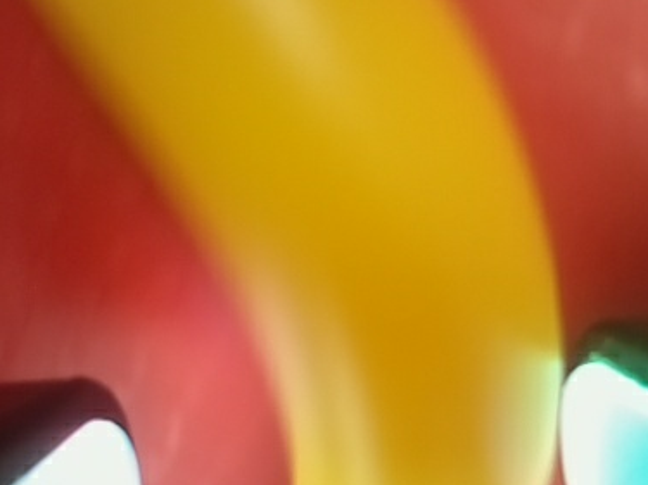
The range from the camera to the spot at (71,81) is 0.079 m.
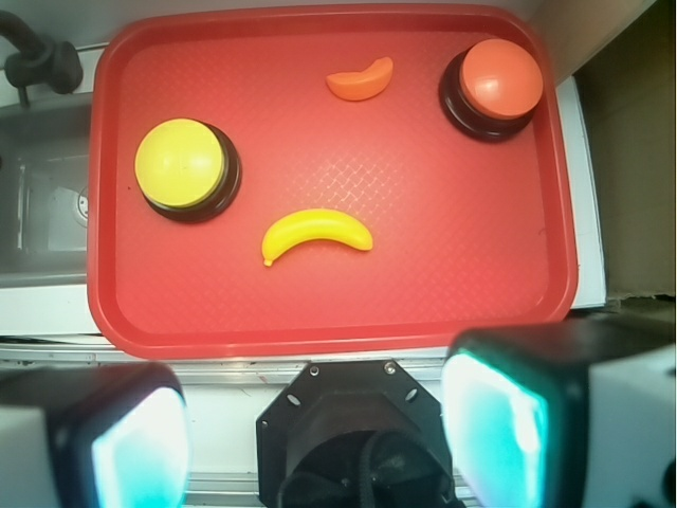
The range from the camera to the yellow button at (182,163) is 0.275 m.
